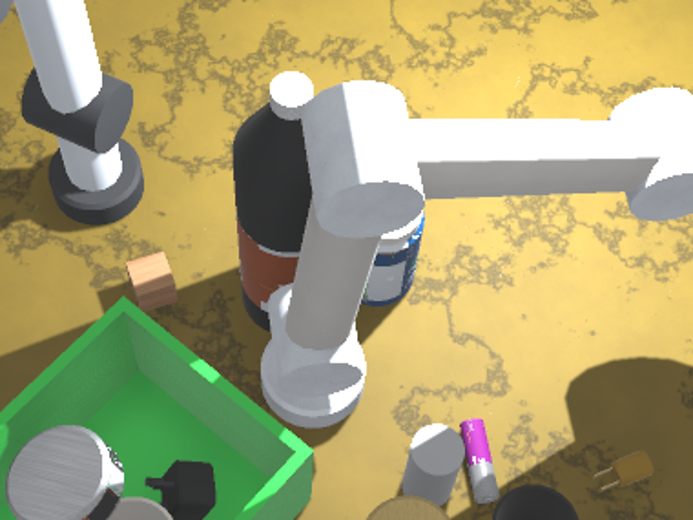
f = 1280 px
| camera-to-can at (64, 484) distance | 95.7 cm. |
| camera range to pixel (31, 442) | 98.2 cm. |
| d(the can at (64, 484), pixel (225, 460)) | 16.6 cm. |
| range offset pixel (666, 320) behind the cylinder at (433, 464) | 16.8 cm. |
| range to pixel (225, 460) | 108.2 cm. |
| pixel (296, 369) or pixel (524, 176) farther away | Pixel (296, 369). |
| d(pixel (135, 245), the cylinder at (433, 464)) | 36.4 cm. |
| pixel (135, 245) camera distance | 118.1 cm. |
